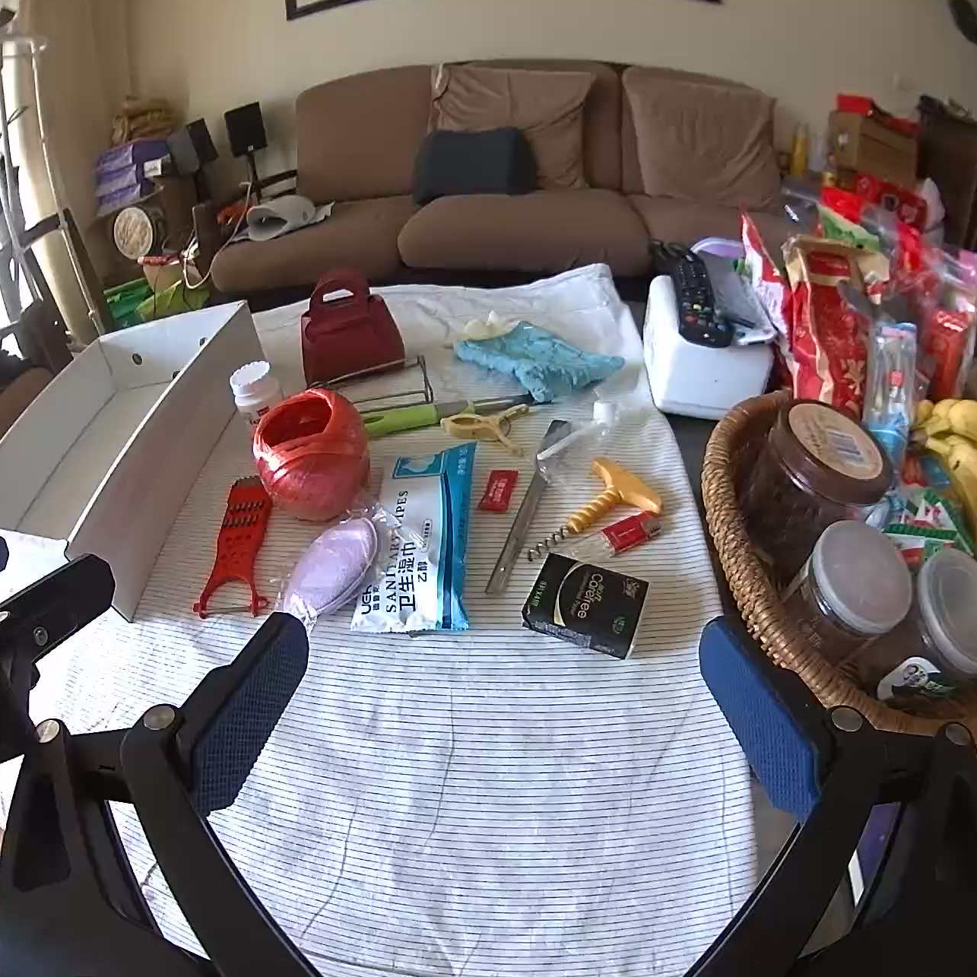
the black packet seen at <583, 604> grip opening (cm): 7.2
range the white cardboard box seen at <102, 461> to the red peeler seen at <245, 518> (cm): 31.1
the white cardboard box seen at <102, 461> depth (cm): 45.1
